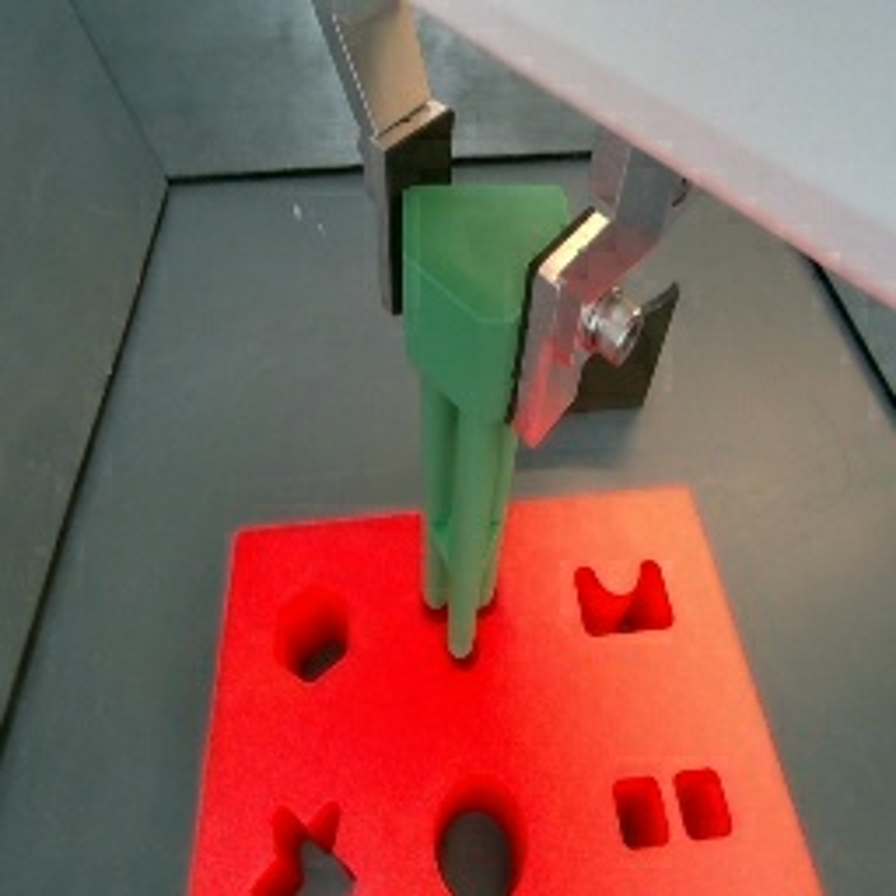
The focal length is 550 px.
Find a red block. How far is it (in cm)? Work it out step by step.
Pixel: (607, 715)
Edges: (218, 693), (754, 693)
Size in the image = 754 - 218 = 536 px
Actual size: about 22.5 cm
Depth = focal length * actual size / size in the image = 550 * 22.5 / 536 = 23.1 cm
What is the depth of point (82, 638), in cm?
29.4
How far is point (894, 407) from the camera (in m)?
0.364
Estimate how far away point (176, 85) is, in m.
0.453
